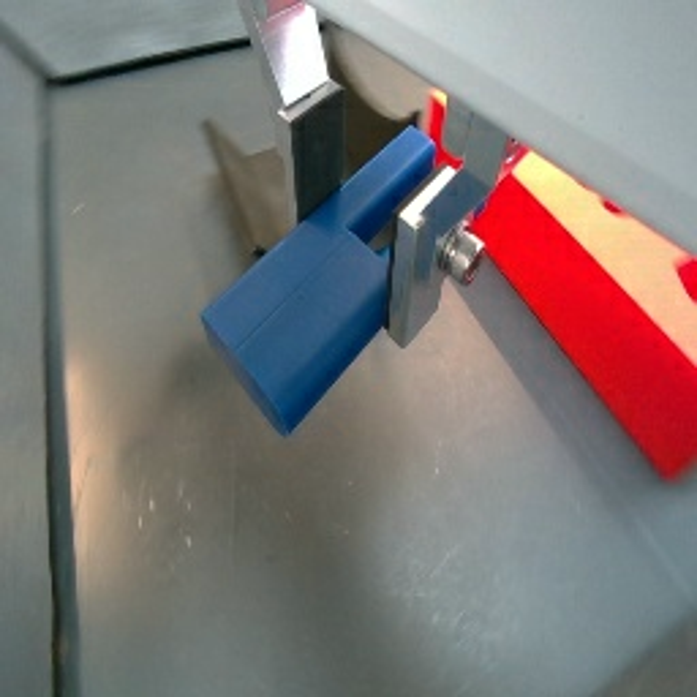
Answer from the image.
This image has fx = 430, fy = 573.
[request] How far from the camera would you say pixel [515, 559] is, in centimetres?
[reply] 19.1 centimetres
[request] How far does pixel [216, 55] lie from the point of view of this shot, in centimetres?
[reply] 44.2 centimetres
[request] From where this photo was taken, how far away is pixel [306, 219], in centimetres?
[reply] 15.6 centimetres
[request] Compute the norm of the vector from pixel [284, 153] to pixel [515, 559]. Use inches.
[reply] 6.4 inches
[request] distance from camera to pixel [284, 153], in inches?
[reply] 5.7 inches
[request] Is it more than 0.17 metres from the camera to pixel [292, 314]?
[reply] no
